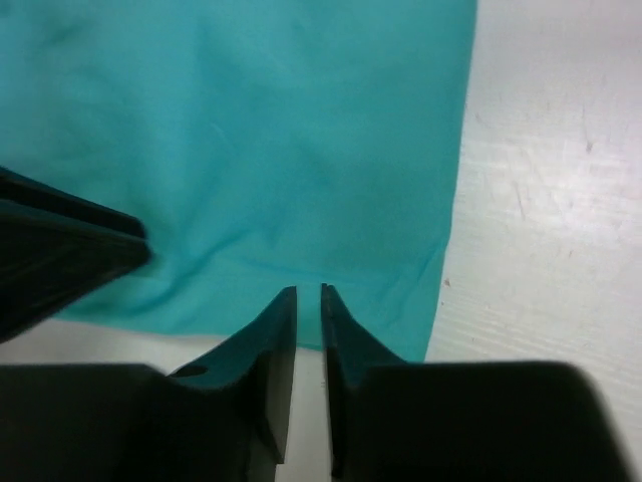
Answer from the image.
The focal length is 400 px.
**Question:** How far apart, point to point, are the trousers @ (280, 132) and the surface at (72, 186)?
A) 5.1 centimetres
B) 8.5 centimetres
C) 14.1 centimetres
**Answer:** C

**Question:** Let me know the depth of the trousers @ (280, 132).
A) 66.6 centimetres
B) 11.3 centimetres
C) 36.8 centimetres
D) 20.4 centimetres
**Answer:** D

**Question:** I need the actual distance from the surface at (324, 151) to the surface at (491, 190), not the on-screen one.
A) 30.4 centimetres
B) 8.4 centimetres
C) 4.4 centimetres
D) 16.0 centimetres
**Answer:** B

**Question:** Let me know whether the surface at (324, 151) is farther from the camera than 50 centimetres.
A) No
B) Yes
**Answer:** A

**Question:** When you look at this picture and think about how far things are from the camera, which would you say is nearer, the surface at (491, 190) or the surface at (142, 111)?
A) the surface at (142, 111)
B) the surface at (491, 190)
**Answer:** B

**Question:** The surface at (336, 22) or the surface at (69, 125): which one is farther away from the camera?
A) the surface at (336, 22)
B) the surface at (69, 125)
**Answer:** B

